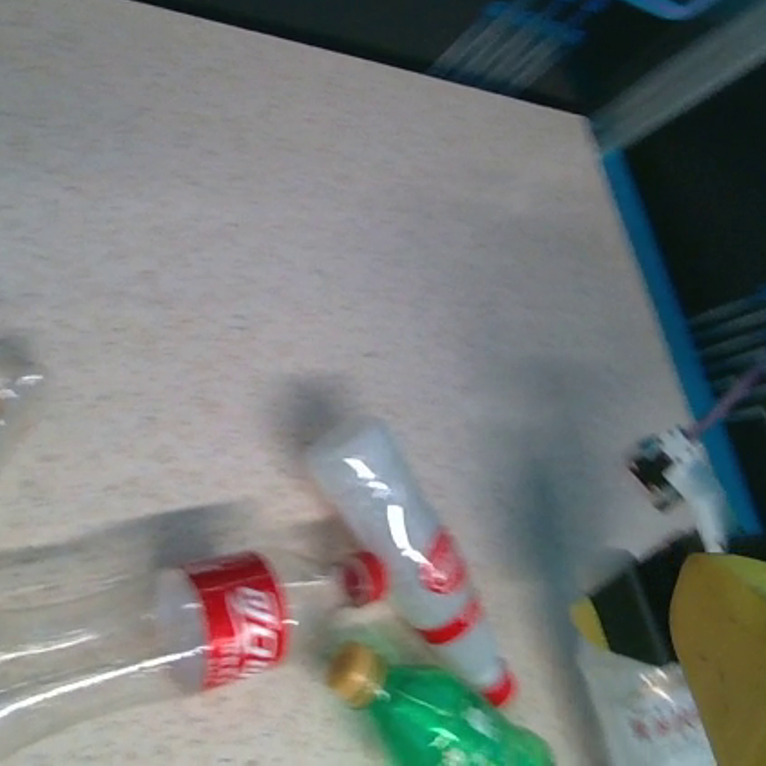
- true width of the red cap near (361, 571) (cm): 2.6
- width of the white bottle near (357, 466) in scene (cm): 4.7
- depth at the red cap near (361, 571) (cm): 40.5
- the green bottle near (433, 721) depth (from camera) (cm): 38.1
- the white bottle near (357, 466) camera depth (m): 0.409
